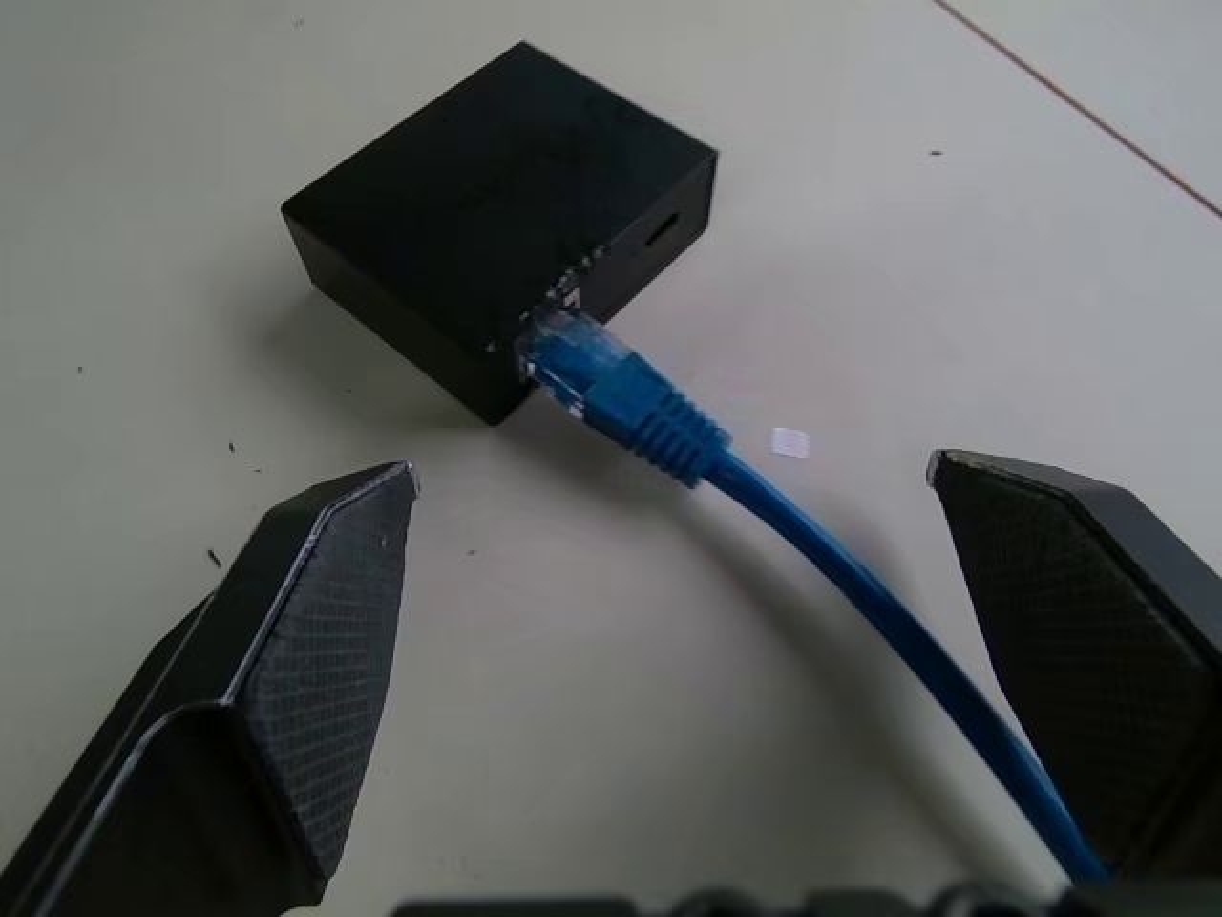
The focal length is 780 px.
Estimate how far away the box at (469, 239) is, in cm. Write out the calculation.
True size ≈ 5.9 cm
Edges: (374, 329), (621, 98)
Apparent size = √((621 - 374)² + (329 - 98)²) = 338 px
Distance from the camera = focal length · true size / apparent size = 780 · 5.9 / 338 = 13.6 cm
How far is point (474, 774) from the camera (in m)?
0.096
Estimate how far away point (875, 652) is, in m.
0.105
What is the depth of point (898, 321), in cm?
13.2
